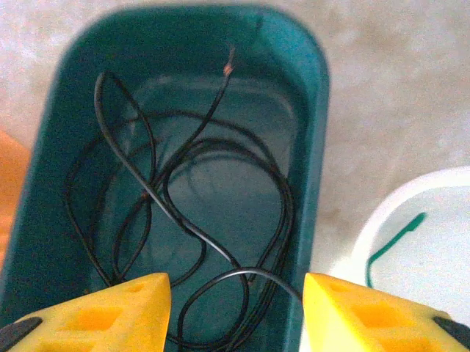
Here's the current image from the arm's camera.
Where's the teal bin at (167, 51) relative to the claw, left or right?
The teal bin? left.
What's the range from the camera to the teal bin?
It's 19.7 centimeters away.
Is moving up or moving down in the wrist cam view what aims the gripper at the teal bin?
Camera frame says up.
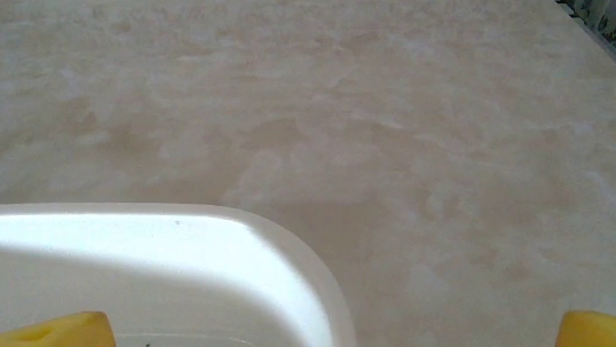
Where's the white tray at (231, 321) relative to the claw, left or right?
The white tray? left.
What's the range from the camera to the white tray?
It's 17.1 centimeters away.
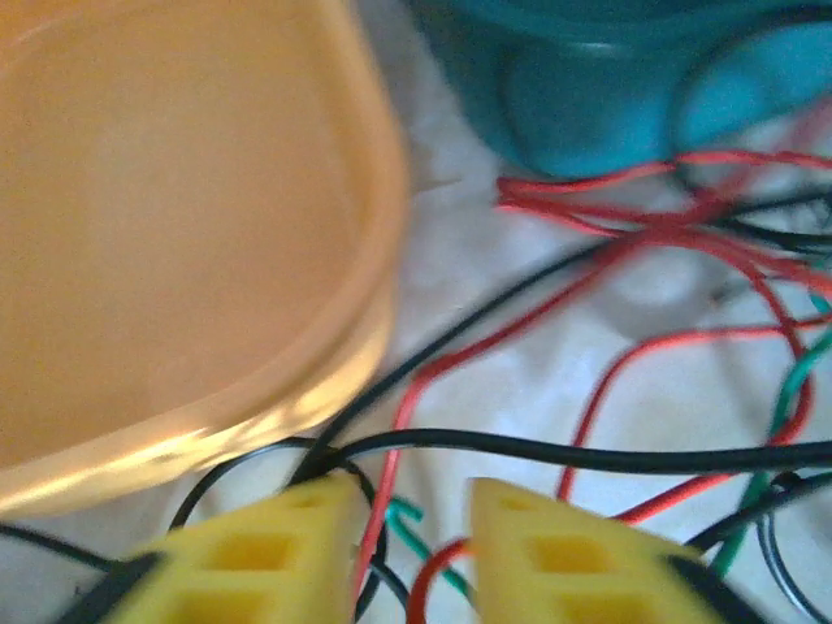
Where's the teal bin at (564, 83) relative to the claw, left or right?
The teal bin at (564, 83)? right.
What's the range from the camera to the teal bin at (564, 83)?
It's 12.3 centimeters away.
